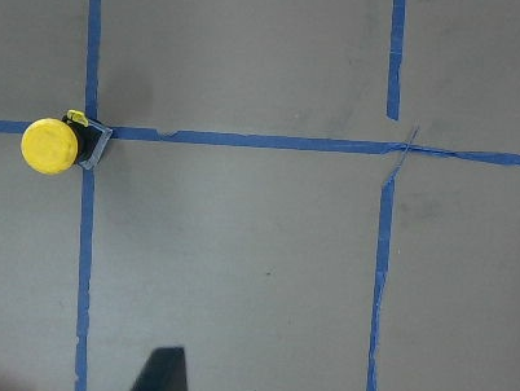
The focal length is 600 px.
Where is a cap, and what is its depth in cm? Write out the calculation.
Location: (49, 140)
Endpoints: (29, 126), (69, 166)
Span in pixels = √((69 − 29)² + (166 − 126)²) = 57 px
True span ≈ 3.8 cm
Distance = focal length × true span ÷ span in pixels = 600 × 3.8 ÷ 57 = 40.0 cm
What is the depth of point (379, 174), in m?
0.484
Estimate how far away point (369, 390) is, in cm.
49.2
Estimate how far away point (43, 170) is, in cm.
41.7
